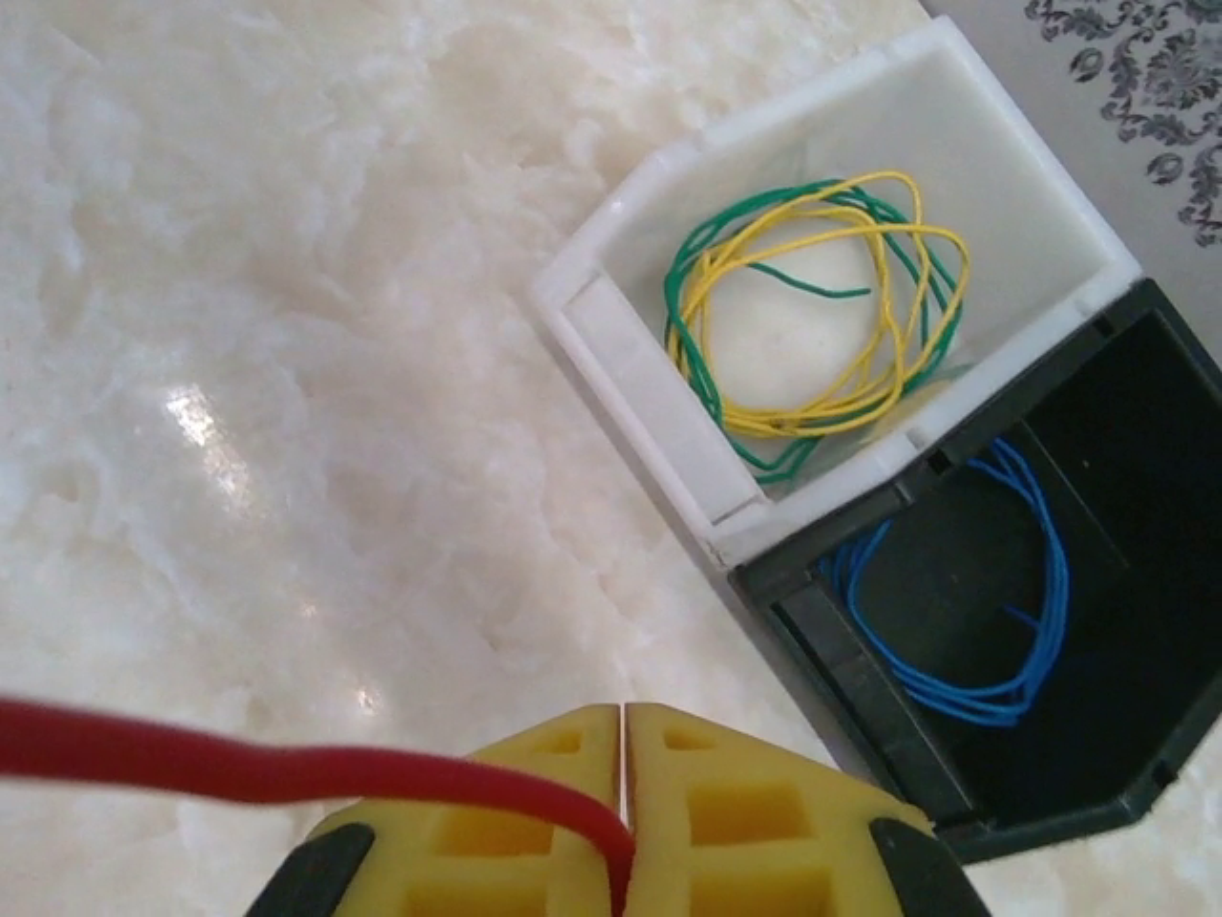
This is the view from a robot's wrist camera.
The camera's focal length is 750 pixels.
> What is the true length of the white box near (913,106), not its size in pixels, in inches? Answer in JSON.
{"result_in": 7.3}
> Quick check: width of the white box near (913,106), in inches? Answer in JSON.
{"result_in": 4.8}
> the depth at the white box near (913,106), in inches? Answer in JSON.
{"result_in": 11.3}
